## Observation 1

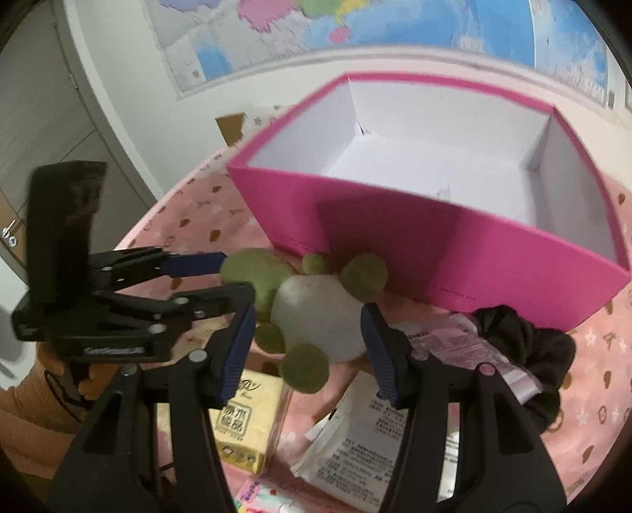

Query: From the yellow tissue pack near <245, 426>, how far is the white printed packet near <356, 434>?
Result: The distance from the yellow tissue pack near <245, 426> to the white printed packet near <356, 434> is 6.9 cm.
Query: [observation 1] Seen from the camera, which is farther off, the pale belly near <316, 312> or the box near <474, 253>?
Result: Between the pale belly near <316, 312> and the box near <474, 253>, the more distant from the lens is the pale belly.
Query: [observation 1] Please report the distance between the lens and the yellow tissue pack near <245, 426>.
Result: The distance from the camera to the yellow tissue pack near <245, 426> is 12.1 cm.
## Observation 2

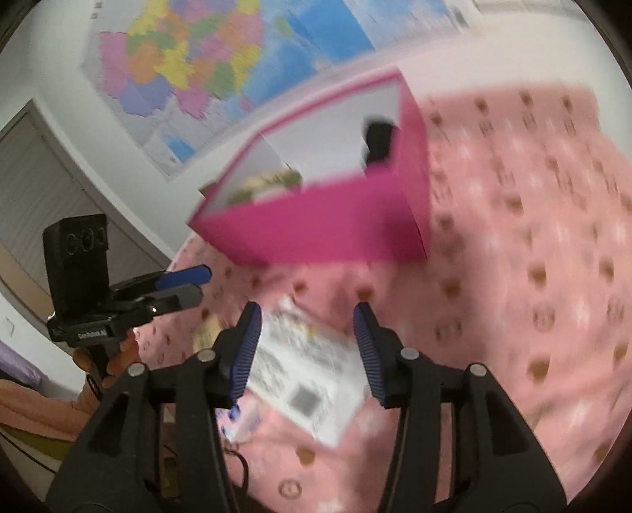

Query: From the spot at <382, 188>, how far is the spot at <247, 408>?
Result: The 3D distance between the spot at <382, 188> and the spot at <247, 408> comes to 20.1 cm.
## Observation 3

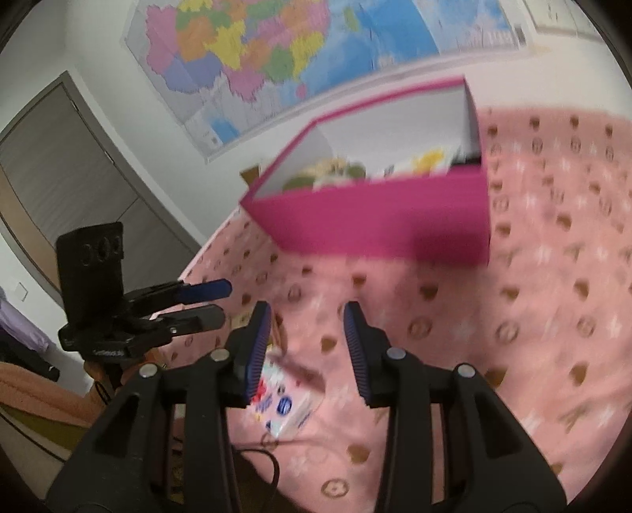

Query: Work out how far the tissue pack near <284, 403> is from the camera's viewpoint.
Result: Along the camera's viewing axis, the tissue pack near <284, 403> is 16.9 cm out.
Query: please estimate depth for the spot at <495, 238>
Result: The spot at <495, 238> is at a depth of 18.9 cm.
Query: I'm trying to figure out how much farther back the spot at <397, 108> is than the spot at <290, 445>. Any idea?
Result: The extra depth of the spot at <397, 108> over the spot at <290, 445> is 16.4 cm.
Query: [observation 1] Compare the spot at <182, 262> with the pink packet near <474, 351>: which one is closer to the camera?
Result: Between the spot at <182, 262> and the pink packet near <474, 351>, the one closer to the camera is the pink packet near <474, 351>.
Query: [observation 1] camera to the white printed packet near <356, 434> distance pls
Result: Seen from the camera, the white printed packet near <356, 434> lies at a depth of 10.6 cm.
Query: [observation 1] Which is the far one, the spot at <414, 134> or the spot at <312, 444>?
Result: From the camera's viewpoint, the farther of the spot at <414, 134> and the spot at <312, 444> is the spot at <414, 134>.
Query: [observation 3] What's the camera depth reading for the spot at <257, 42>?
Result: The spot at <257, 42> appears at a camera distance of 34.6 cm.
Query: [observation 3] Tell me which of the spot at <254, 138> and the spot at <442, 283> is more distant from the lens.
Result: Of the spot at <254, 138> and the spot at <442, 283>, the more remote from the camera is the spot at <254, 138>.
